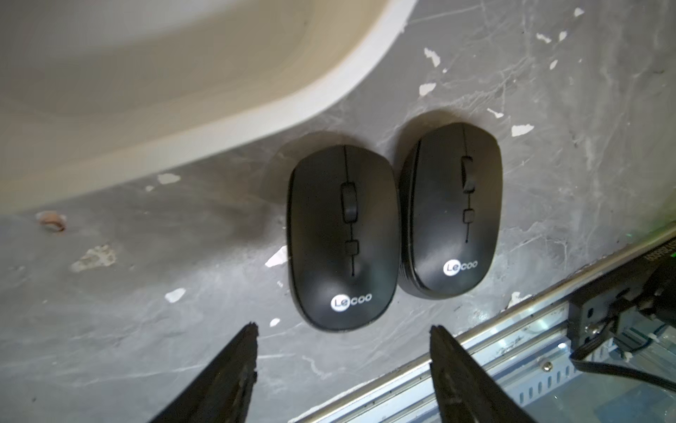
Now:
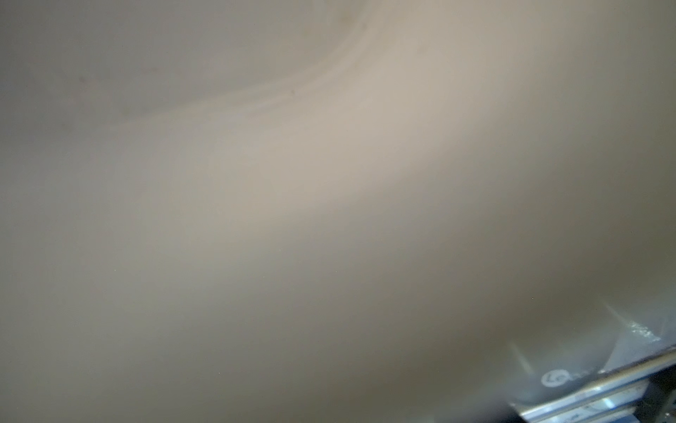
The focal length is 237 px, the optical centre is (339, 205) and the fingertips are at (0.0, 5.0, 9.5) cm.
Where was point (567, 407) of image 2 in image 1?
[509, 329]
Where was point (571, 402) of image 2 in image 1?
[510, 324]
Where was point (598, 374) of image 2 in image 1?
[526, 298]
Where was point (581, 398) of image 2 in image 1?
[518, 320]
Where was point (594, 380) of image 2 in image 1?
[525, 304]
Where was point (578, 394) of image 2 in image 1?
[514, 316]
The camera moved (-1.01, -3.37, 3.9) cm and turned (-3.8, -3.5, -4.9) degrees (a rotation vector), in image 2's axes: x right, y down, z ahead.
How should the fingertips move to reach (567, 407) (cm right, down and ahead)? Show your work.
Match in image 1: (509, 329)
Lens distortion: small
Without the rotation = (509, 329) rotated by (3.8, 3.5, 4.9) degrees = (515, 329)
Parallax in y = 329 - 407 = -78 px
Pixels from centre = 329 - 205 = 124 px
Depth = (focal length * move down - pixels from centre * move ahead) / parallax = (237 * (-3.37) - 124 * 3.9) / (-78) = (-798.69 - 483.6) / (-78) = -1282.29 / (-78) = 16.4 cm
Right of the camera ≈ 15.8 cm
Down from the camera ≈ 13.2 cm
From the fingertips = (right, down, depth) - fingertips = (15.8, 13.2, 16.4) - (0.0, 5.0, 9.5) = (15.8, 8.2, 6.9) cm
Between the fingers? no
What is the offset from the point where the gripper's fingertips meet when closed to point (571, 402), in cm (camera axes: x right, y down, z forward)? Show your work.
Match in image 1: (510, 324)
Lens distortion: small
Without the rotation = (510, 324) rotated by (3.8, 3.5, 4.9) degrees = (516, 325)
Parallax in y = 325 - 402 = -77 px
Pixels from centre = 325 - 205 = 120 px
Depth = (focal length * move down - pixels from centre * move ahead) / parallax = (237 * (-3.37) - 120 * 3.9) / (-77) = (-798.69 - 468) / (-77) = -1266.69 / (-77) = 16.5 cm
Right of the camera ≈ 16.2 cm
Down from the camera ≈ 12.9 cm
From the fingertips = (right, down, depth) - fingertips = (16.2, 12.9, 16.5) - (0.0, 5.0, 9.5) = (16.2, 7.9, 7.0) cm
Between the fingers? no
